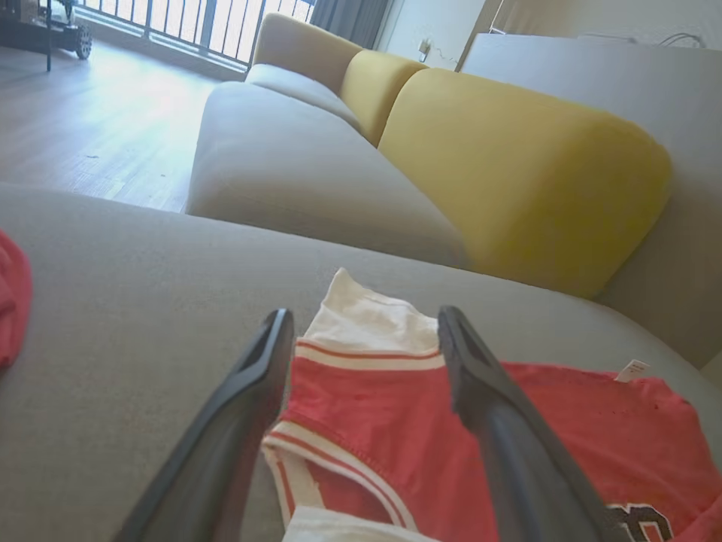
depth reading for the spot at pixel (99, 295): 25.5 centimetres
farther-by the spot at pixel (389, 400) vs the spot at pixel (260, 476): 6.9 centimetres
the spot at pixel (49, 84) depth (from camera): 170.3 centimetres
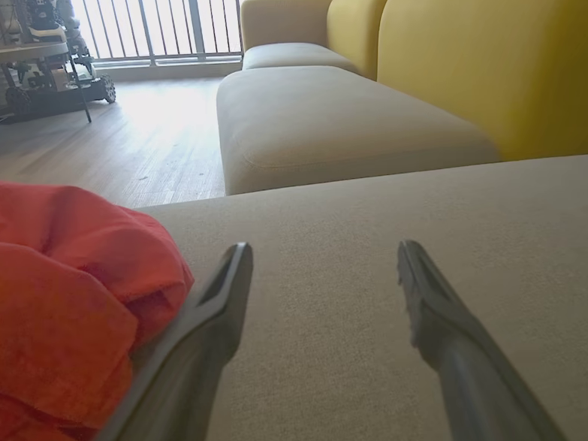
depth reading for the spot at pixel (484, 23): 82.4 centimetres
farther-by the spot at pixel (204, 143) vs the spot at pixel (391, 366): 163.9 centimetres
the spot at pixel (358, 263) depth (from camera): 31.9 centimetres
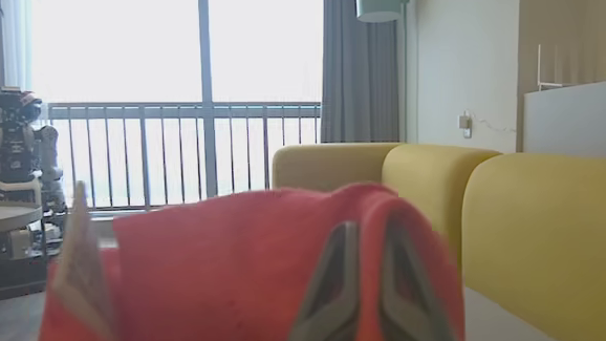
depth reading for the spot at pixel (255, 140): 402.2 centimetres
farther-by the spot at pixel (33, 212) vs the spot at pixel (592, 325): 115.6 centimetres
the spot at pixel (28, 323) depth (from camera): 211.2 centimetres
